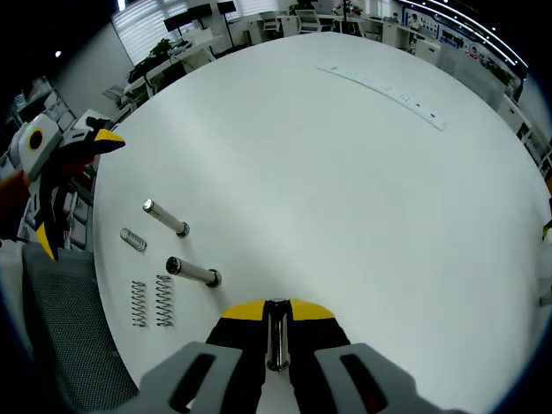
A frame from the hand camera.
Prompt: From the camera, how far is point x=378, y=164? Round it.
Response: about 0.18 metres

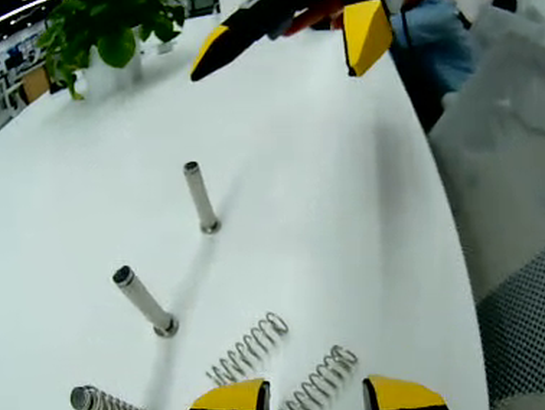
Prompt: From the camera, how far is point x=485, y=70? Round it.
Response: about 0.24 metres

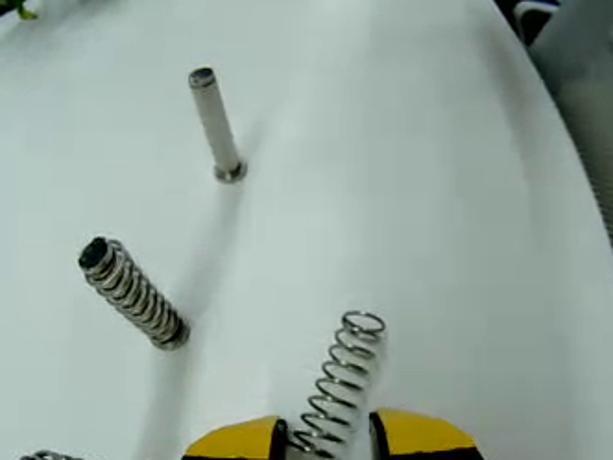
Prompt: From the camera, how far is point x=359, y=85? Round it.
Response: about 0.23 metres

